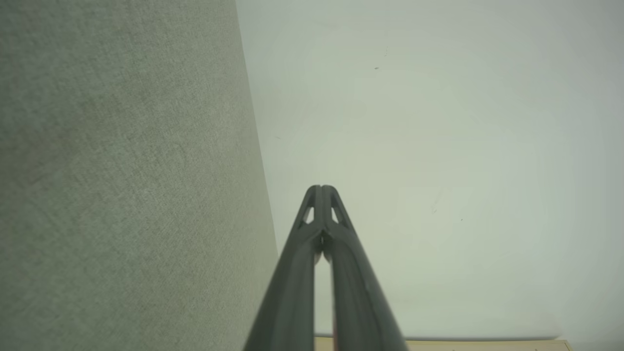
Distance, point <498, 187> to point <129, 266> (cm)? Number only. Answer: 75.6
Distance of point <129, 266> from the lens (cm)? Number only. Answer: 15.1
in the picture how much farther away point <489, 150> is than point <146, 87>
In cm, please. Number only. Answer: 40.3
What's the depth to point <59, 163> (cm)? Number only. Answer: 10.7
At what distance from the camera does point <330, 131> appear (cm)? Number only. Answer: 57.3
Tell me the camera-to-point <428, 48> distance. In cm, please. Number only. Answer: 47.8
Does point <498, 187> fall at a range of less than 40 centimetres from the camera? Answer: Nope
